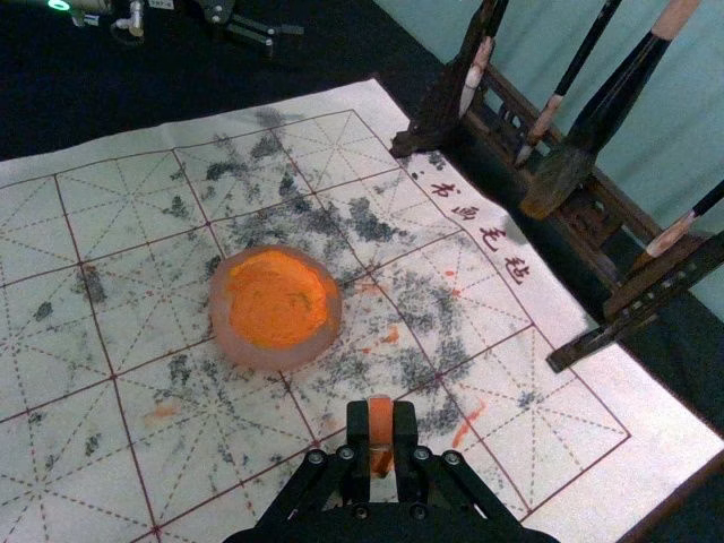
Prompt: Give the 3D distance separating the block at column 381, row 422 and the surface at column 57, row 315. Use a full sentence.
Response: Measured point to point, the block at column 381, row 422 and the surface at column 57, row 315 are 0.27 meters apart.

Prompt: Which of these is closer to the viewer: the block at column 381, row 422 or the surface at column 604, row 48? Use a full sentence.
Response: Of the block at column 381, row 422 and the surface at column 604, row 48, nearest the camera position is the block at column 381, row 422.

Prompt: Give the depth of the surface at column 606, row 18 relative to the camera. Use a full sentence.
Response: Seen from the camera, the surface at column 606, row 18 lies at a depth of 0.26 meters.

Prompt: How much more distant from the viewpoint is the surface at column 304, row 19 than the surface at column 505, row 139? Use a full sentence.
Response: The difference in camera distance, the surface at column 304, row 19 minus the surface at column 505, row 139, is 0.21 meters.

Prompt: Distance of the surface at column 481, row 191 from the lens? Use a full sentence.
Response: The range from the camera to the surface at column 481, row 191 is 0.44 meters.

